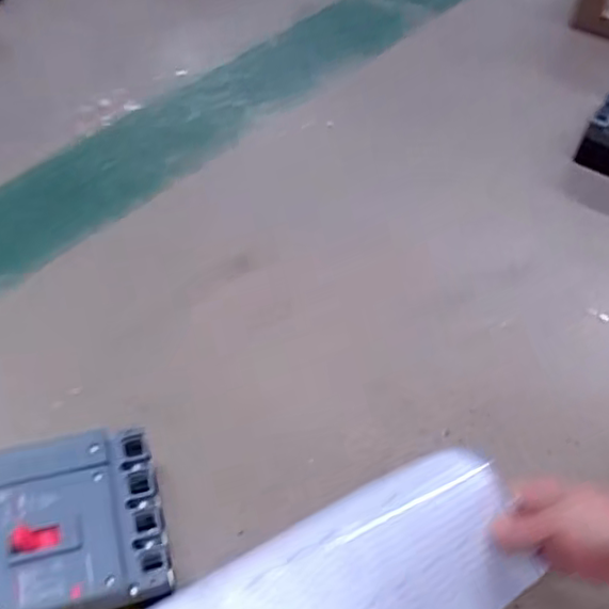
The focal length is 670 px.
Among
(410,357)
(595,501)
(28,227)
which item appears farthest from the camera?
(28,227)

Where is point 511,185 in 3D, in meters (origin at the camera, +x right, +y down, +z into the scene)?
(0.275, -0.157, 0.904)

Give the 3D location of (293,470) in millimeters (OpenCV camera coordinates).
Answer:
(-10, 159, 630)

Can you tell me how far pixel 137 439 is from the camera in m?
0.58

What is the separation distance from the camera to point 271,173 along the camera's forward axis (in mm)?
1001

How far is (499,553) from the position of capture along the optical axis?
0.48 metres

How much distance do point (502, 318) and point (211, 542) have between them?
1.337ft

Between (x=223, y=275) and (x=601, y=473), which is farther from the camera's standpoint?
(x=223, y=275)

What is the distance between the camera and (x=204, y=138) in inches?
38.08

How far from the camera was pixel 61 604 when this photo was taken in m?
0.48

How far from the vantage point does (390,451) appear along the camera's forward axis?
64.9 centimetres

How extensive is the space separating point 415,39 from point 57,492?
97.2 centimetres

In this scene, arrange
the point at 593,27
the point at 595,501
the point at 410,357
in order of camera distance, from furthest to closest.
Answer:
the point at 593,27
the point at 410,357
the point at 595,501

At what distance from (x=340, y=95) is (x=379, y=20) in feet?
0.60

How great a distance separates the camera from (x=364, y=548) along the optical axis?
47.9 centimetres

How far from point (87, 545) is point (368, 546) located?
0.21 metres

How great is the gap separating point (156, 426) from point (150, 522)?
0.340 feet

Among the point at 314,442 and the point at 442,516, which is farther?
the point at 314,442

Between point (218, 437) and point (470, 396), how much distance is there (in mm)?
264

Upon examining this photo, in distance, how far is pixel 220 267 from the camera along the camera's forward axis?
809 millimetres

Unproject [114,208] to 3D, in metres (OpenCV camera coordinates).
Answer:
(-0.239, -0.119, 0.875)

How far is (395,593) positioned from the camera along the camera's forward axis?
455mm

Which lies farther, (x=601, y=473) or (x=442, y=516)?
(x=601, y=473)
